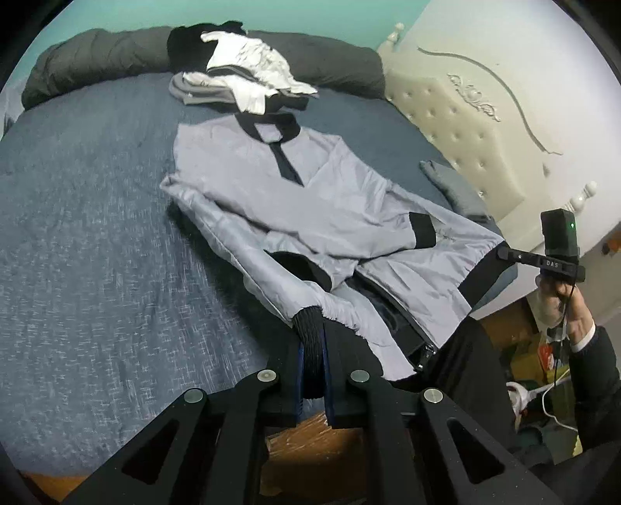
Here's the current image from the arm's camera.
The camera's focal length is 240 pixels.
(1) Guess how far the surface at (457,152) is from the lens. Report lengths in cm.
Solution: The surface at (457,152) sits about 90.4 cm away.
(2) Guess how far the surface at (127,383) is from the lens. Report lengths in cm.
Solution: The surface at (127,383) sits about 20.8 cm away.
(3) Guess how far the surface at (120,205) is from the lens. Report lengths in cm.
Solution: The surface at (120,205) sits about 30.6 cm away.
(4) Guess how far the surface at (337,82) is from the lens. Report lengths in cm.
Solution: The surface at (337,82) sits about 92.1 cm away.
